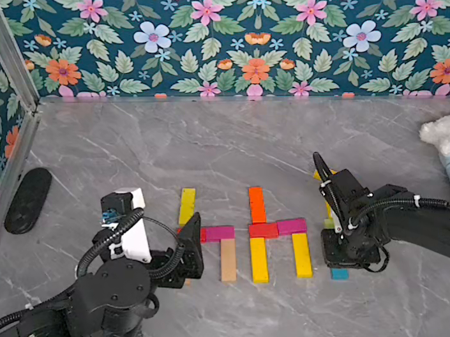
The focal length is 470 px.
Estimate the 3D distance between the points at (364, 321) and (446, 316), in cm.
15.6
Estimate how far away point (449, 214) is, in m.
0.589
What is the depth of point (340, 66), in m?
1.186
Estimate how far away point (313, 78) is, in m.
1.219
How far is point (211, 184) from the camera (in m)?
1.061
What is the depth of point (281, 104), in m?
1.220
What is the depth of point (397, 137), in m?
1.152
